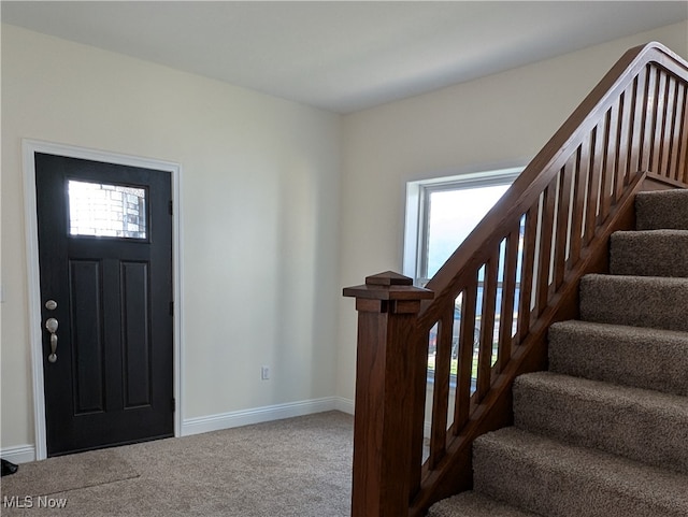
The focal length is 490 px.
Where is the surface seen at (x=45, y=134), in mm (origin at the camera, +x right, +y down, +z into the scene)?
(-1835, -761, 3029)

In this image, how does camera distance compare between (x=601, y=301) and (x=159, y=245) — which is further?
(x=159, y=245)

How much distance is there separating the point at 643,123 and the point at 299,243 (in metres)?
2.68

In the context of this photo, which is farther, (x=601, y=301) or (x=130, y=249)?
(x=130, y=249)

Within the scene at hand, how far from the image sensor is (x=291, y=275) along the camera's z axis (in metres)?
4.22

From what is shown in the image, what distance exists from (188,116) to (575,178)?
2716 mm

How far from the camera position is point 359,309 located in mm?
1489

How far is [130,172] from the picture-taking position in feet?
11.1

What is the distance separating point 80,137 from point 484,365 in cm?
284

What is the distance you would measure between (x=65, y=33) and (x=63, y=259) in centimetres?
138

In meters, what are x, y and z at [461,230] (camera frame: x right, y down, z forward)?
(0.91, -0.22, 3.81)

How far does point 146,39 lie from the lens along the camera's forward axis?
3012mm

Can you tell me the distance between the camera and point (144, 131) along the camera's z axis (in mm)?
3408

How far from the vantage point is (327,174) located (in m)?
4.43

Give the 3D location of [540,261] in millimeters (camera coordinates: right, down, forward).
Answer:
(773, 13, 1939)

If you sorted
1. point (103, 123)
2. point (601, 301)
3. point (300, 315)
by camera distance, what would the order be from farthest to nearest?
point (300, 315) > point (103, 123) > point (601, 301)

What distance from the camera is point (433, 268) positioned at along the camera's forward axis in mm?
3998

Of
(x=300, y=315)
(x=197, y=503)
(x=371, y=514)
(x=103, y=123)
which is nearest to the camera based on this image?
(x=371, y=514)

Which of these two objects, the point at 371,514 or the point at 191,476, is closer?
the point at 371,514

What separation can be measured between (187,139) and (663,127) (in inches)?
118

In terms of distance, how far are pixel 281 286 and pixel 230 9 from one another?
2204mm

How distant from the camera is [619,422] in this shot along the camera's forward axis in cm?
156

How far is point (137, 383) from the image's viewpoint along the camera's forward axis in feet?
11.3
